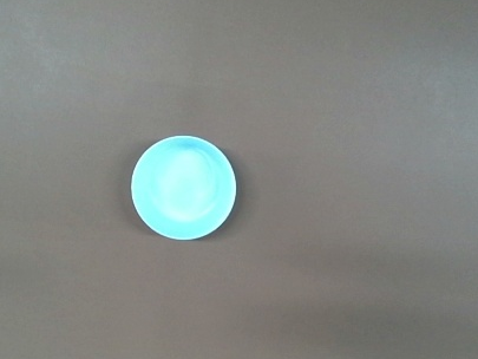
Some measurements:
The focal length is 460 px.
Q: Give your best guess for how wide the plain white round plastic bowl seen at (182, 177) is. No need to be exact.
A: Looks like 12 cm.
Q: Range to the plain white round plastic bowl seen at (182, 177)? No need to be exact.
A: Roughly 56 cm.
